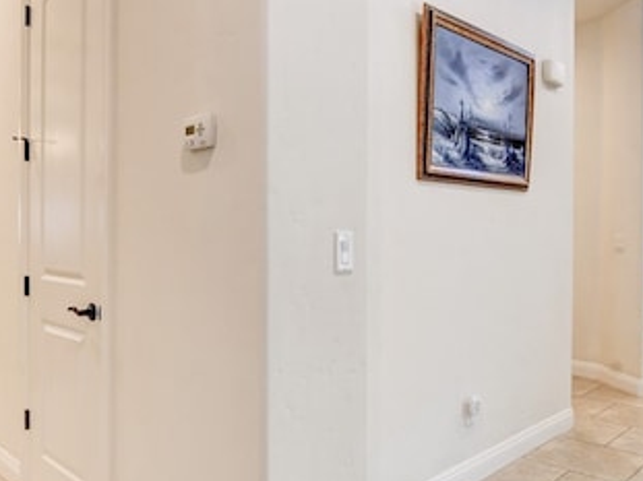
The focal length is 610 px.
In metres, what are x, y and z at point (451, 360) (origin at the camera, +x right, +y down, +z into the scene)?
(0.58, 0.53, 2.72)

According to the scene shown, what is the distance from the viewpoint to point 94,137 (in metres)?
2.21

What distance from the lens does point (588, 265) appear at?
15.7 feet

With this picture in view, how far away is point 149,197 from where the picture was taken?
1.91 m

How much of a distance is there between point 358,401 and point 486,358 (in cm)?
130

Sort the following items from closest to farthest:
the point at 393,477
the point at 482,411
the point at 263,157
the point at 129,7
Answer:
the point at 263,157 → the point at 129,7 → the point at 393,477 → the point at 482,411

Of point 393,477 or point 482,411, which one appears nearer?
point 393,477

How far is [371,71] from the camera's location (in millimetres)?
2297

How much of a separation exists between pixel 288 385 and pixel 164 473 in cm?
58

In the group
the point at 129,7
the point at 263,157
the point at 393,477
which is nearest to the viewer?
the point at 263,157

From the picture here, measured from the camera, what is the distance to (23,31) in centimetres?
271

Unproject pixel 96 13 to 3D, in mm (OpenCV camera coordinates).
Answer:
(-840, -846, 2230)

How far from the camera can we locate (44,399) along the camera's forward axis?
2.54 metres

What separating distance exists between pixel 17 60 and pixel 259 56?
178 centimetres

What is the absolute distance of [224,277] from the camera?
5.40 feet

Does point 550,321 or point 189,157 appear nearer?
point 189,157

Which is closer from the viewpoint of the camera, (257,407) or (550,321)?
(257,407)

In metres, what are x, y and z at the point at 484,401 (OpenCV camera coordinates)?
(0.78, 0.77, 2.93)

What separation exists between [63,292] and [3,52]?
134 centimetres

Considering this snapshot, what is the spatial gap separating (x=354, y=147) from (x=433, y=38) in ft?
3.17

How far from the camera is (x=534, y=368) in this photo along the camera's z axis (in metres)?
3.30

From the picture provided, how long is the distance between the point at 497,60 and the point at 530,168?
23.6 inches

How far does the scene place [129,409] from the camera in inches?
78.9
